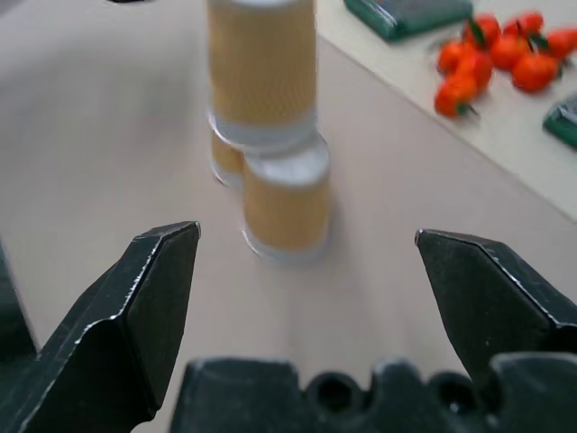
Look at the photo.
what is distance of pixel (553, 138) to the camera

Estimated at 0.389 m.

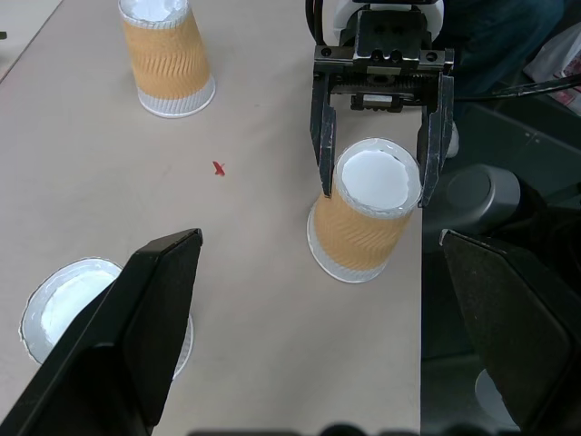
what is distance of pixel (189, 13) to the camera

Estimated at 0.270 m.

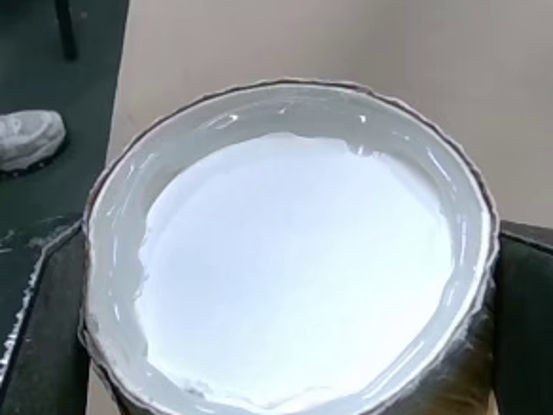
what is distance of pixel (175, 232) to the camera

Estimated at 0.098 m.

